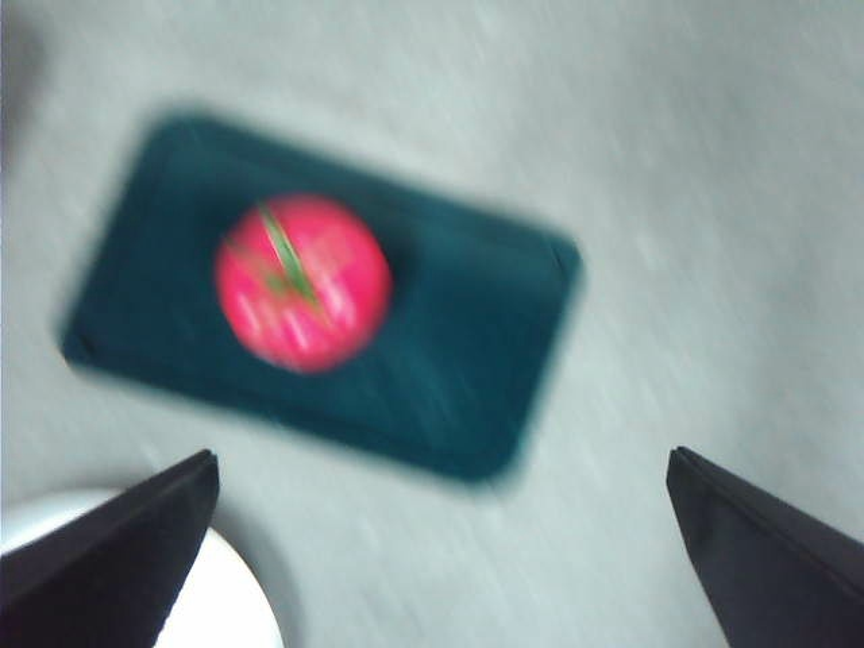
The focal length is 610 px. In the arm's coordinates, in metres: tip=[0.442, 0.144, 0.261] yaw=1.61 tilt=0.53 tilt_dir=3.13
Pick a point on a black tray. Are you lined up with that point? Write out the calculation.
Black tray: at (436, 397)
Where the gripper would land: (430, 436)
Error right in the image ≈ 0.003 m
Error up in the image ≈ 0.022 m
Image right, in the arm's axes = (cos(yaw), sin(yaw)) = (cos(1.61), sin(1.61)) = (-0.039, 0.999)
Image up, in the arm's axes = (-sin(yaw), cos(yaw)) = (-0.999, -0.039)
Move = error right × image right + error up × image up = 0.003 × (-0.039, 0.999) + 0.022 × (-0.999, -0.039) = (-0.022, 0.002) m
Target = tip + move = (0.442, 0.144) + (-0.022, 0.002) = (0.420, 0.146) m
Length of the move = √((-0.022)² + 0.002²) = 0.022 m
Lined up (within 0.02 m)? 0.022 ≥ 0.02, so no
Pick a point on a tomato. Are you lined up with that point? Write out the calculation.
Tomato: at (304, 282)
Where the gripper would land: (430, 436)
Error right in the image ≈ -0.060 m
Error up in the image ≈ 0.071 m
Image right, in the arm's axes = (cos(yaw), sin(yaw)) = (cos(1.61), sin(1.61)) = (-0.039, 0.999)
Image up, in the arm's axes = (-sin(yaw), cos(yaw)) = (-0.999, -0.039)
Move = error right × image right + error up × image up = -0.060 × (-0.039, 0.999) + 0.071 × (-0.999, -0.039) = (-0.069, -0.063) m
Target = tip + move = (0.442, 0.144) + (-0.069, -0.063) = (0.373, 0.081) m
Length of the move = √((-0.069)² + (-0.063)²) = 0.093 m
Lined up (within 0.02 m)? 0.093 ≥ 0.02, so no
